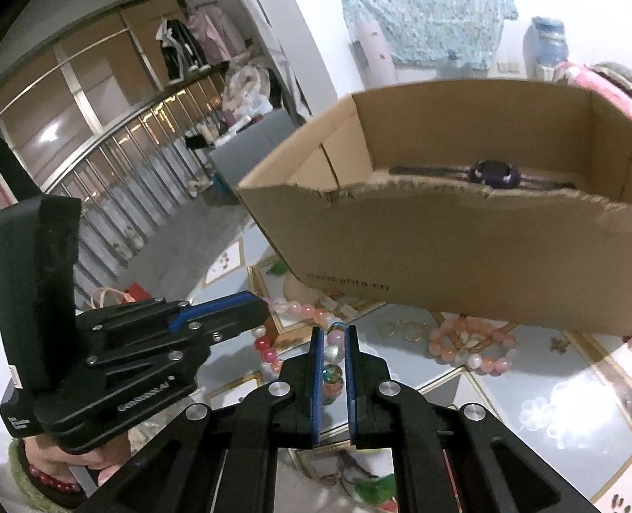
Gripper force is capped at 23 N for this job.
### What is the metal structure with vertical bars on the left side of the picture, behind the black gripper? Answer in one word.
Railing

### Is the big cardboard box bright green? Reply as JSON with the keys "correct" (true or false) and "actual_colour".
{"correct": false, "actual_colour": "brown"}

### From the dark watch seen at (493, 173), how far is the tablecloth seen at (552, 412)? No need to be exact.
I'd say 0.24 metres.

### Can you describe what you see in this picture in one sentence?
Black gripper jaws reach over a patterned table with beaded bracelets and an open cardboard box, while a hand holds another black gripper at the left and a metal railing stands behind.

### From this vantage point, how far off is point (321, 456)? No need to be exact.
Looks like 0.15 metres.

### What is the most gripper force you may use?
23 N

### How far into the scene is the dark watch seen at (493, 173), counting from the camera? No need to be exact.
0.24 metres.

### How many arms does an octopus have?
Eight arms

